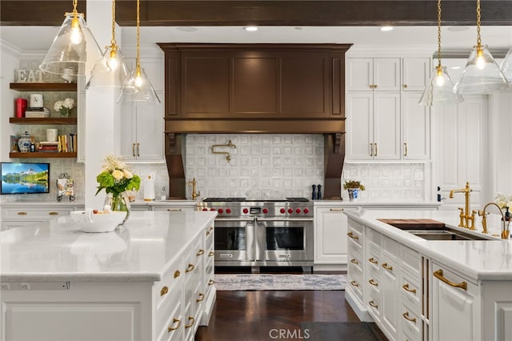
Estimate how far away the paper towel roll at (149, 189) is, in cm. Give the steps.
Edges: (149, 175), (149, 201)
Physical size ≈ 33.1 cm
Size in the image = 201 - 175 = 26 px
Focal length ≈ 430 px
Depth = focal length × physical size / size in the image = 430 × 33.1 / 26 = 547.4 cm
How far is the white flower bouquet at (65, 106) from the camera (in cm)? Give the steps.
Edges: (53, 106), (75, 106)
Physical size ≈ 28.8 cm
Size in the image = 75 - 53 = 22 px
Depth = focal length × physical size / size in the image = 430 × 28.8 / 22 = 562.9 cm
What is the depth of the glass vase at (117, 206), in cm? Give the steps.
Edges: (120, 193), (120, 224)
Physical size ≈ 21.7 cm
Size in the image = 224 - 193 = 31 px
Depth = focal length × physical size / size in the image = 430 × 21.7 / 31 = 301.0 cm
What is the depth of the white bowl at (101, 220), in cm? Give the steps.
Edges: (70, 214), (126, 214)
Physical size ≈ 35.2 cm
Size in the image = 126 - 70 = 56 px
Depth = focal length × physical size / size in the image = 430 × 35.2 / 56 = 270.3 cm
